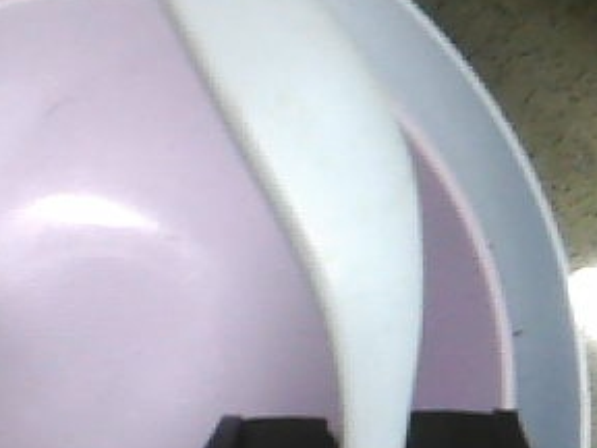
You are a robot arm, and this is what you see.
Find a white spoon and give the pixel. [287, 127]
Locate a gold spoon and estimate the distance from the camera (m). I can't answer that: there isn't a gold spoon in the photo.
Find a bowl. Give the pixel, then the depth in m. [15, 334], 0.214 metres
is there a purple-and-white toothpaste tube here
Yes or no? no
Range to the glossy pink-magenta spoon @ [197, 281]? I can't find the glossy pink-magenta spoon in this picture.
